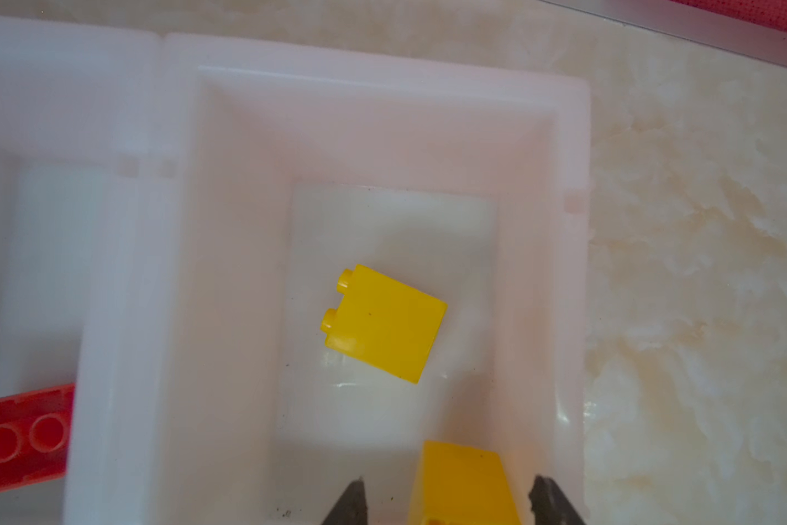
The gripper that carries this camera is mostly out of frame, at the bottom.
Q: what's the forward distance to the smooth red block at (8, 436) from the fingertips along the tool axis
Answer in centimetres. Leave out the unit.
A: 3.7
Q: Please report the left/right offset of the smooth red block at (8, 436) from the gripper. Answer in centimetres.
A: left 16.2
